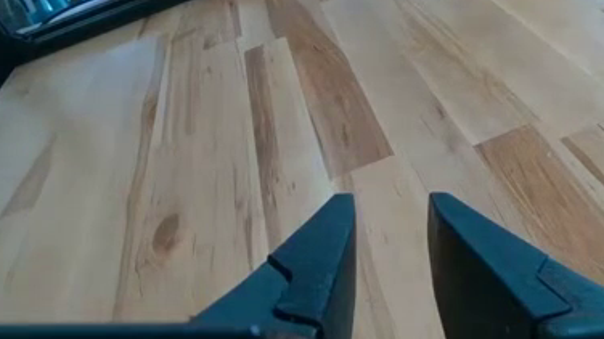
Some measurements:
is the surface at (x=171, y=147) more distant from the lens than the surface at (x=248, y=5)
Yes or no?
No.
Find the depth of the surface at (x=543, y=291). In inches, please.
Close to 2.5 in.
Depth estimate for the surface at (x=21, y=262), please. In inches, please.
The camera is 14.8 in from the surface at (x=21, y=262).
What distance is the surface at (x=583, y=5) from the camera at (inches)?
The depth is 14.6 in.
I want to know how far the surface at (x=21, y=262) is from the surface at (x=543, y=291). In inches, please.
My estimate is 15.1 in.
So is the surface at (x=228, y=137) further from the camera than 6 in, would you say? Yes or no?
Yes.
